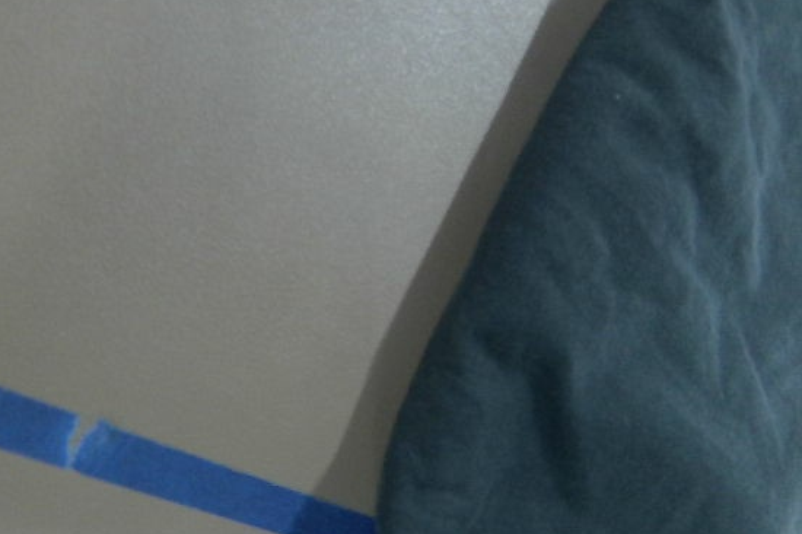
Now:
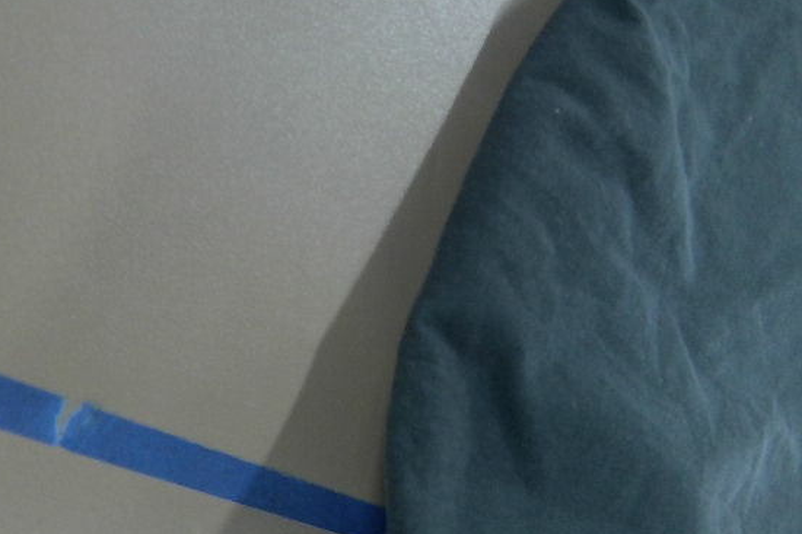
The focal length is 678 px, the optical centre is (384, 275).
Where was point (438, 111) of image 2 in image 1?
[489, 98]
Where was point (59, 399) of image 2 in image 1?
[71, 416]
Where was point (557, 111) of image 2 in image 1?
[619, 99]
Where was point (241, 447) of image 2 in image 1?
[272, 469]
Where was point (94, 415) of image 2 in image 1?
[110, 434]
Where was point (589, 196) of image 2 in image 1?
[653, 192]
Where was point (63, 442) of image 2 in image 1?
[76, 465]
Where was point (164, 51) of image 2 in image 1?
[191, 27]
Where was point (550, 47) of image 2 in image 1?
[612, 28]
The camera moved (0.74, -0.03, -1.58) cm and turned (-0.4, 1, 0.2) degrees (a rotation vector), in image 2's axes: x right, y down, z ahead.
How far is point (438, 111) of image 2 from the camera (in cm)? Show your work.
Match in image 1: (489, 98)
Lens distortion: small
Without the rotation = (489, 98) rotated by (0.4, -1, -0.2) degrees = (476, 93)
Shift in x = 476 - 438 = 38 px
Pixels from centre = 476 - 384 = 92 px
Depth = (focal length × move right - pixels from centre × move ahead) / shift = (678 × 0.74 - 92 × (-1.58)) / 38 = (501.72 - (-145.36)) / 38 = 647.08 / 38 = 17.0 cm
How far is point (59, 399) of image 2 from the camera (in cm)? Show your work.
Match in image 1: (71, 416)
Lens distortion: small
Without the rotation = (71, 416) rotated by (0.4, -1, -0.2) degrees = (57, 413)
Shift in y = 413 - 399 = 14 px
Pixels from centre = 413 - 275 = 138 px
Depth = (focal length × move down - pixels from centre × move ahead) / shift = (678 × (-0.03) - 138 × (-1.58)) / 14 = (-20.34 - (-218.04)) / 14 = 197.7 / 14 = 14.1 cm
